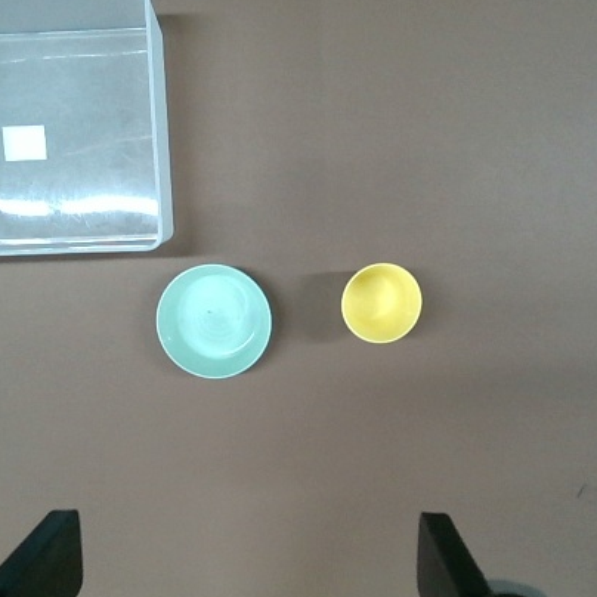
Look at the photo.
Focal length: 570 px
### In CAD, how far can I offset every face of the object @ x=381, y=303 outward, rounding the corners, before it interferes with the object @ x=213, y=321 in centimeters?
7.5

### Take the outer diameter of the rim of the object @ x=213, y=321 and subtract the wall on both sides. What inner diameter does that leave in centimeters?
10.9

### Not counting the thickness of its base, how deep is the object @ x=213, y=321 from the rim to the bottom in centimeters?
3.1

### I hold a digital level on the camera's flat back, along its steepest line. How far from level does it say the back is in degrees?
5

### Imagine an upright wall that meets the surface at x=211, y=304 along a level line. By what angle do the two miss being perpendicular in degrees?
1

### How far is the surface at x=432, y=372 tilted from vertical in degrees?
90

